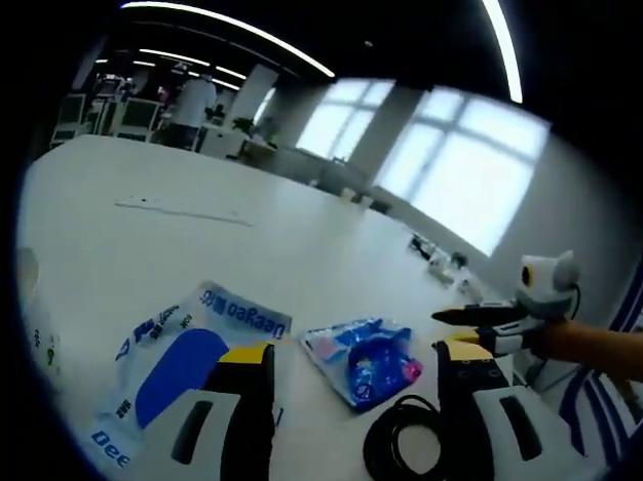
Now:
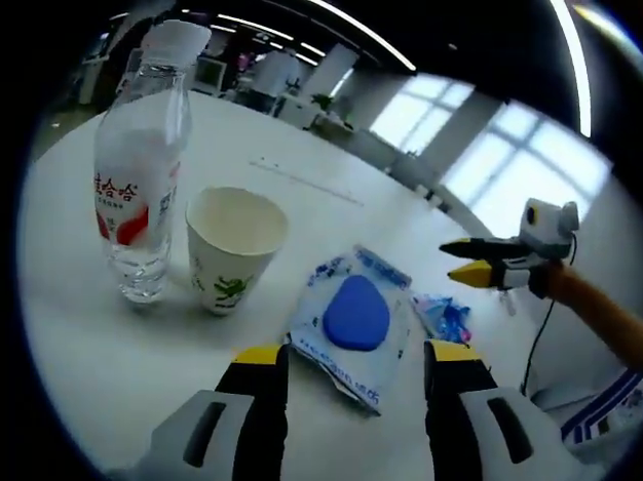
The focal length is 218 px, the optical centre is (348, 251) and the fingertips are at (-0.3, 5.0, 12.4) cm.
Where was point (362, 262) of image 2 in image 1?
[210, 306]
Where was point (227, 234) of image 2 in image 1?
out of view
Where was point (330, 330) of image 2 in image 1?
[139, 418]
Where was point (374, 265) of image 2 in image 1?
[227, 307]
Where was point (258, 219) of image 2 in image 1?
out of view
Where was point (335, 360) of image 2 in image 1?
[133, 458]
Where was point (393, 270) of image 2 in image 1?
[257, 309]
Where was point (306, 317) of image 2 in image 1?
[107, 405]
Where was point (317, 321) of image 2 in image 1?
[128, 407]
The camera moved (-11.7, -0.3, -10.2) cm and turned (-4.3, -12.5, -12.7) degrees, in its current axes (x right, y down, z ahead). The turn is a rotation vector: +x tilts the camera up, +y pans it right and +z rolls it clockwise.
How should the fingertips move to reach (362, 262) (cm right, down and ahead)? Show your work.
Same point in image 1: (210, 306)
Lens distortion: too large to triangulate
Estimated depth ≈ 30.6 cm
Right of the camera ≈ 1.9 cm
Down from the camera ≈ 1.4 cm
Offset = (right, down, depth) - fingertips = (1.9, 1.4, 30.6) - (-0.3, 5.0, 12.4) = (2.2, -3.6, 18.2) cm
Between the fingers? no
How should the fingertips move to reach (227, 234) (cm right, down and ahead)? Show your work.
Same point in image 1: out of view, so can't triangulate
Estimated depth ≈ 14.7 cm
Right of the camera ≈ -9.2 cm
Down from the camera ≈ -1.3 cm
Offset = (right, down, depth) - fingertips = (-9.2, -1.3, 14.7) - (-0.3, 5.0, 12.4) = (-8.9, -6.3, 2.3) cm
Between the fingers? no
